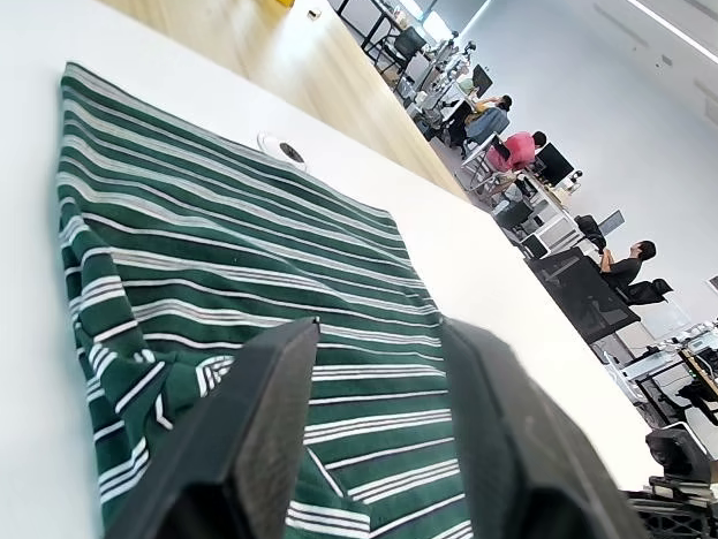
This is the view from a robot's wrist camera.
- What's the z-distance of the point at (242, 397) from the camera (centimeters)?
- Depth: 6.2 cm.
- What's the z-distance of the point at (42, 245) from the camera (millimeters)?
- It's 165 mm away.
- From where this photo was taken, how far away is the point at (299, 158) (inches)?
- Approximately 14.9 in.
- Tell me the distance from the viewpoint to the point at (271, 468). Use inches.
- The camera is 2.5 in from the point at (271, 468).
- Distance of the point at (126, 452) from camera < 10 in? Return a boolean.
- True
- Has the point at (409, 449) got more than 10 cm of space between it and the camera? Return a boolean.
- True
